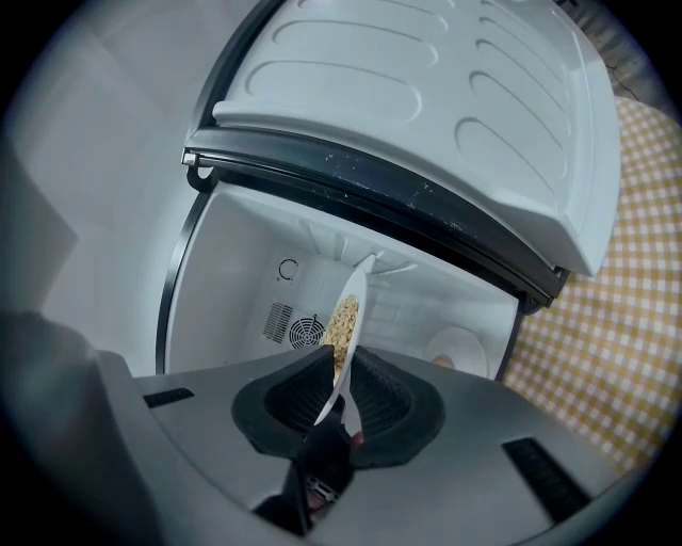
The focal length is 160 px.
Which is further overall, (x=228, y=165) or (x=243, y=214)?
(x=243, y=214)

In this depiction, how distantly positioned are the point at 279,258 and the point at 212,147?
261 millimetres

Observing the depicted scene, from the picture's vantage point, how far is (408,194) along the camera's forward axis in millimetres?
97

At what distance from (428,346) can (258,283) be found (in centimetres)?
37.7

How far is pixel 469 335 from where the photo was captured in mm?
213

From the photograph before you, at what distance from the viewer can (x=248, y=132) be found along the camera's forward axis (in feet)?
0.29

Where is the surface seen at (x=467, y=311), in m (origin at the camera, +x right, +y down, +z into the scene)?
(0.217, 0.076, 0.236)

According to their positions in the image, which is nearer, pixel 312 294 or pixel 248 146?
pixel 248 146

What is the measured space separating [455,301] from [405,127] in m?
0.29

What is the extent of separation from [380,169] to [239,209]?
0.552ft

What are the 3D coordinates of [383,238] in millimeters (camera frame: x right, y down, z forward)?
(39, -29, 152)

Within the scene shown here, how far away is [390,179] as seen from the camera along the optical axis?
95 millimetres

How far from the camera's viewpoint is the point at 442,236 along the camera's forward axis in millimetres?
111

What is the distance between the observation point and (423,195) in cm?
9.6

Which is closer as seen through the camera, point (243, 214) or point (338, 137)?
point (338, 137)

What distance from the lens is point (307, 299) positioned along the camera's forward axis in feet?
1.12

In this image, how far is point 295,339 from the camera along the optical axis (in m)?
0.33
